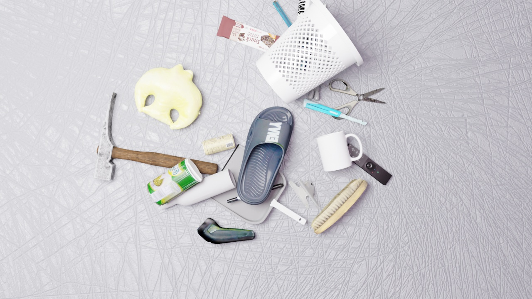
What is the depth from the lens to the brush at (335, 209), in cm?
101.1
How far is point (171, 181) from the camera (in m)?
0.895
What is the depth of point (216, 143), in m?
0.963
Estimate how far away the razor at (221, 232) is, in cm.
98.9
